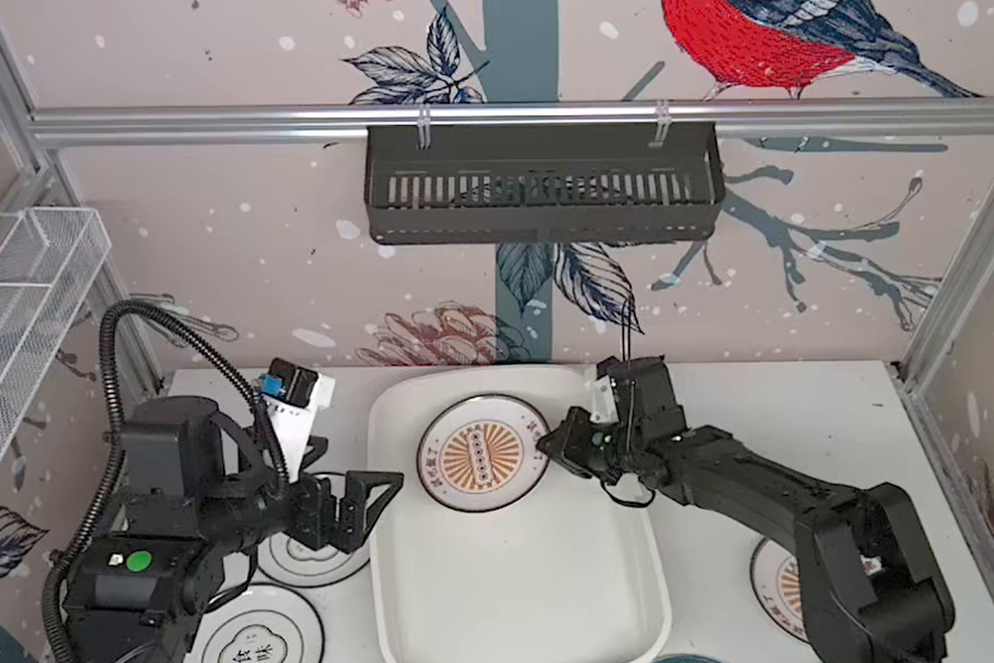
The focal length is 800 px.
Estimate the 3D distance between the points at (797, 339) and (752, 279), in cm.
14.0
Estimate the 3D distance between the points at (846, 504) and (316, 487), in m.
0.41
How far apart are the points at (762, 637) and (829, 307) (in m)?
0.52
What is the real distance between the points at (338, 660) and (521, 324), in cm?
56.1
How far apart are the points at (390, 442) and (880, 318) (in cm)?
75.4
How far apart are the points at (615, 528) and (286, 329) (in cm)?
58.3
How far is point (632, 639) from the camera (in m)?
0.95
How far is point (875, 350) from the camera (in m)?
1.24
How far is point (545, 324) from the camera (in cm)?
121.4
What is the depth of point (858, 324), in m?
1.22
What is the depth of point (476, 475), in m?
1.03
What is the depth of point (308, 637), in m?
0.96
